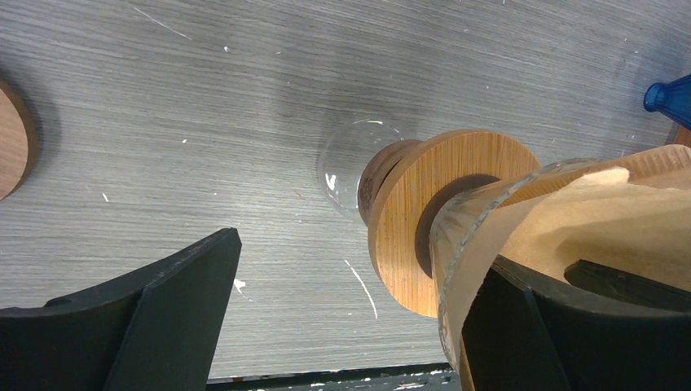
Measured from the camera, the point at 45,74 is 8.8 in away.
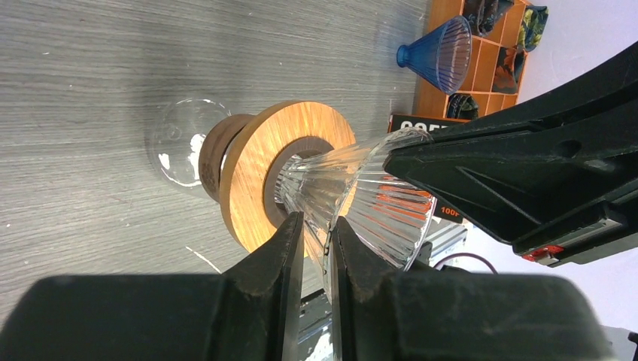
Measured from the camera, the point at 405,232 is 7.6 in away.
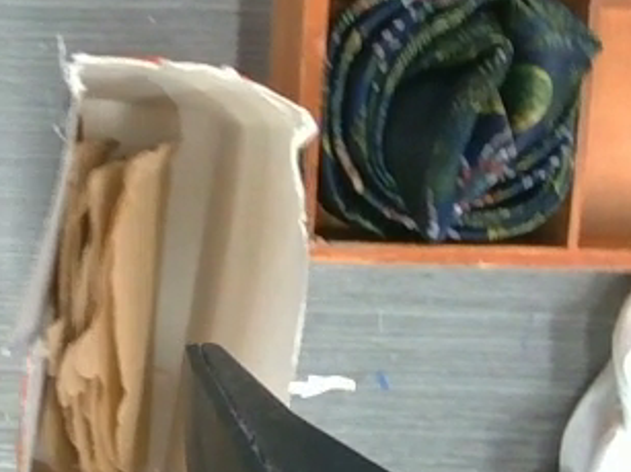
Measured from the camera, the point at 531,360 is 14.1 in away.
